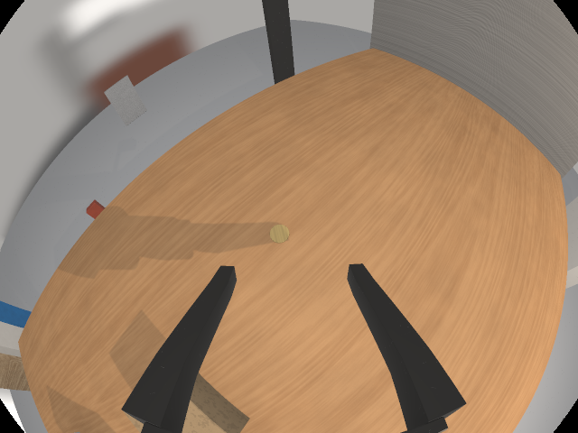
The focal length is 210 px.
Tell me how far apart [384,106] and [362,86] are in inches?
2.97

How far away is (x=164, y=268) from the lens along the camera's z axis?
0.20m

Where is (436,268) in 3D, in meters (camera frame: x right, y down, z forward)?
(0.147, 0.052, 0.172)

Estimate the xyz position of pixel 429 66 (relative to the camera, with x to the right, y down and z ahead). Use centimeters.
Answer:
(37.3, -39.9, 37.7)

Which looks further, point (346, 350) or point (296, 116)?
point (296, 116)

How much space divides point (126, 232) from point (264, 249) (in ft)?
0.63

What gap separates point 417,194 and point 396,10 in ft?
1.75

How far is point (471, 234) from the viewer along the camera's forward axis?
0.596 ft

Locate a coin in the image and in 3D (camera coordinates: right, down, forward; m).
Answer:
(279, 234), at (-0.009, 0.017, 0.203)

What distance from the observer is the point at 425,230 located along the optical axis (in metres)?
0.19

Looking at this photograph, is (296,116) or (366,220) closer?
(366,220)

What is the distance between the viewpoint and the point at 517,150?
0.24m

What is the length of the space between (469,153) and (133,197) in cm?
51.3

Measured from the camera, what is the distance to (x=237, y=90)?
183.4 centimetres

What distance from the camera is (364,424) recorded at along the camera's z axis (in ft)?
0.37

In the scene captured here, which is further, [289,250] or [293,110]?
[293,110]

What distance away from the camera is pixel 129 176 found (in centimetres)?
142.1

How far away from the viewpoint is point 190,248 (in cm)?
20.5
